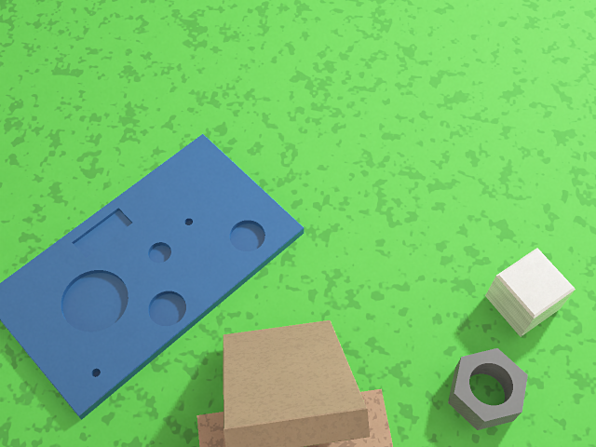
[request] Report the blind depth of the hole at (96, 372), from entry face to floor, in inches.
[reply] 0.2 inches
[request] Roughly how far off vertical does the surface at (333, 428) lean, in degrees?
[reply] 49 degrees
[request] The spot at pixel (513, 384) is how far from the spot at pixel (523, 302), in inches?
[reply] 1.9 inches
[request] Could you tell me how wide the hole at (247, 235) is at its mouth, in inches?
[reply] 0.9 inches
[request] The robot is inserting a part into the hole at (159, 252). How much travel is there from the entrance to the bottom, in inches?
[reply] 0.2 inches
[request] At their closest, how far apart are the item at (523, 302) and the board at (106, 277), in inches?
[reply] 4.8 inches
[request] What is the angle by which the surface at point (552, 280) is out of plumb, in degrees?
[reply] 90 degrees
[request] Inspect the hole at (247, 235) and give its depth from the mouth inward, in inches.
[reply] 0.2 inches
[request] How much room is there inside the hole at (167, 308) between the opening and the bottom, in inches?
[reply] 0.2 inches
